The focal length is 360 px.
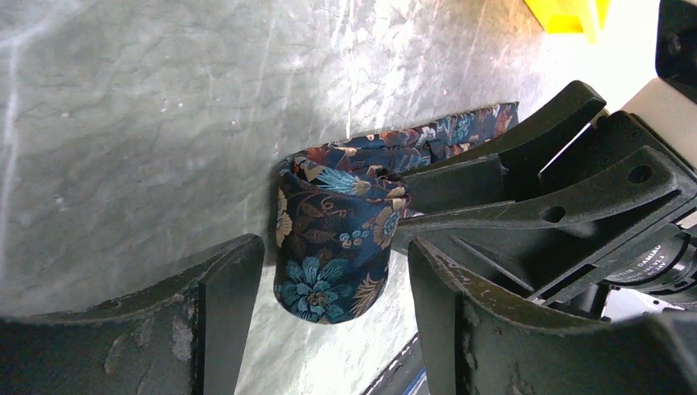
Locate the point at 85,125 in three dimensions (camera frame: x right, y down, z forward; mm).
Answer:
(-71, -20, 95)

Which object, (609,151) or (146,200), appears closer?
(146,200)

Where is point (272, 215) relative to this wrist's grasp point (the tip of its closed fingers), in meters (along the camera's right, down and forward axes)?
(-0.027, -0.011, 0.008)

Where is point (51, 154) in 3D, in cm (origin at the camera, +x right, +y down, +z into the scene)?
(-7.7, -1.2, 9.1)

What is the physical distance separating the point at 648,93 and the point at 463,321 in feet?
0.556

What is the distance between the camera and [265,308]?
0.169m

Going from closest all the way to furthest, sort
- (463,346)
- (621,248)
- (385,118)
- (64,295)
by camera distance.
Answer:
(463,346)
(64,295)
(621,248)
(385,118)

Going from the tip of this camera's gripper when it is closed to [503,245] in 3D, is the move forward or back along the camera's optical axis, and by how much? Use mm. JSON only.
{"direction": "forward", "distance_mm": 22}

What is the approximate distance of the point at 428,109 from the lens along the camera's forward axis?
0.251m

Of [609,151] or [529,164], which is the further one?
[529,164]

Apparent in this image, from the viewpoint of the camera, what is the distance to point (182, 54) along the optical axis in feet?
0.363

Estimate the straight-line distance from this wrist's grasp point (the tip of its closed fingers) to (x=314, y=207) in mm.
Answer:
28

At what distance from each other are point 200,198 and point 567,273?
163mm

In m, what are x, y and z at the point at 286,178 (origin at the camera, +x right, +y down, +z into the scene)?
(-0.023, -0.008, 0.135)

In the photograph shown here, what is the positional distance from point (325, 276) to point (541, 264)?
112mm

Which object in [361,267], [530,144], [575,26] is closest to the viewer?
[361,267]

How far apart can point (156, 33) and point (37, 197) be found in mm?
55

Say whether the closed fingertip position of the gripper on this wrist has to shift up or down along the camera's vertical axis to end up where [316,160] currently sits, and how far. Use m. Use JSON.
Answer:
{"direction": "up", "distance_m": 0.035}

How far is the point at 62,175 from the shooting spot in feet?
0.307

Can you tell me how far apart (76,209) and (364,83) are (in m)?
0.138

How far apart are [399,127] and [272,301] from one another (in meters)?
0.129

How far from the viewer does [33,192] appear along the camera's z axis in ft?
0.294

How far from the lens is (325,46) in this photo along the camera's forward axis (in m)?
0.158

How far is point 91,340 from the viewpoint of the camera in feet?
0.166

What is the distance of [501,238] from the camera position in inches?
6.63

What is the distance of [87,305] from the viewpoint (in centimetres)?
10.6

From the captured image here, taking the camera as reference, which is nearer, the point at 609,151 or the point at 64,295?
the point at 64,295
